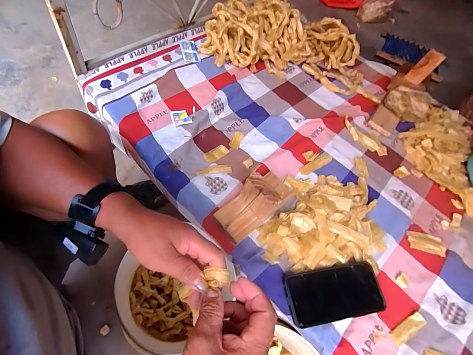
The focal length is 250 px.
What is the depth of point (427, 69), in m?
0.693
